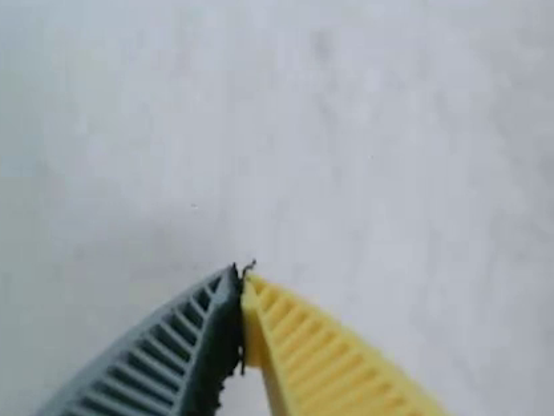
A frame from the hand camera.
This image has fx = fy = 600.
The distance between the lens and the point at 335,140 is 6.9 inches.
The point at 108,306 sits 6.6 inches from the camera.
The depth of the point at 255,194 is 6.8 inches.
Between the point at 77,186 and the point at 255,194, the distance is 2.1 inches.
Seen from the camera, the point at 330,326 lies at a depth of 4.4 inches.
